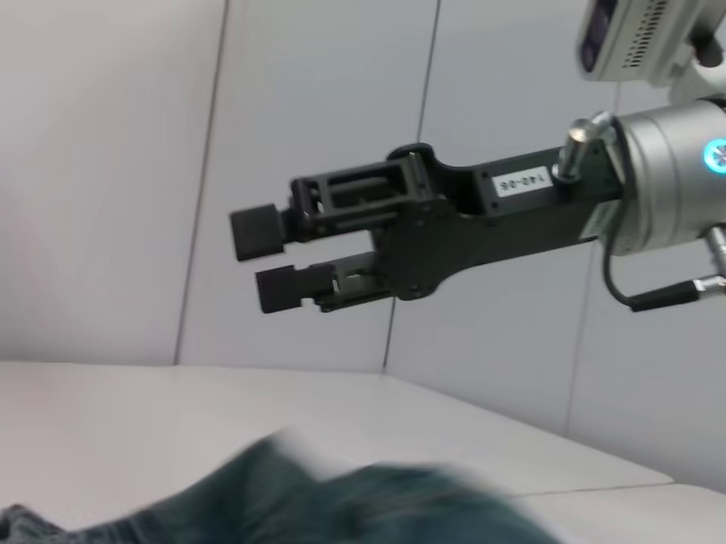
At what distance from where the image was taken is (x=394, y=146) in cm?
120.3

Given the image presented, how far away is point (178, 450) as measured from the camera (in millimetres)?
609

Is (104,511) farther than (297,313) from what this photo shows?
No

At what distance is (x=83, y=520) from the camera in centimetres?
43.2

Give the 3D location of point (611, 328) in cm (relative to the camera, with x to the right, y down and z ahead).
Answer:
(33.1, 6.7, 89.7)

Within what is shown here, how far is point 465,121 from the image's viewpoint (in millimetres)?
1152

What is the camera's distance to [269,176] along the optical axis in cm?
108.8

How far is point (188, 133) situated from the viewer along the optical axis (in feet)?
3.354

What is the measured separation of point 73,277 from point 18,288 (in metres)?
0.068

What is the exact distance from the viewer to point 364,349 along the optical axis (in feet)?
3.924

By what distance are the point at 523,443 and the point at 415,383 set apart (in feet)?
1.131

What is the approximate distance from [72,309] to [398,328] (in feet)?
1.741

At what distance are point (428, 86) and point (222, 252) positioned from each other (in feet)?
1.587

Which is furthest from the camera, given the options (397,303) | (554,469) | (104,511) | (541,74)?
(397,303)

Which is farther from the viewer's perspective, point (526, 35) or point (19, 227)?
point (526, 35)

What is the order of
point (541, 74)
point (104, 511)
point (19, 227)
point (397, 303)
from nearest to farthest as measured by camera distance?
point (104, 511), point (19, 227), point (541, 74), point (397, 303)

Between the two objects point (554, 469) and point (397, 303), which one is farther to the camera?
point (397, 303)

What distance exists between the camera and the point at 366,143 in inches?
46.27

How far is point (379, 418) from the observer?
0.847 metres

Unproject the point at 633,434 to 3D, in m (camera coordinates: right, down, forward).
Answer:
(0.341, 0.194, 0.855)

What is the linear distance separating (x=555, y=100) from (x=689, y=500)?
58.8 centimetres

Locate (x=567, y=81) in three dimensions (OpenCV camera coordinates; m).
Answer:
(0.307, -0.283, 1.006)

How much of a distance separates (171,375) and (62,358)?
5.80 inches
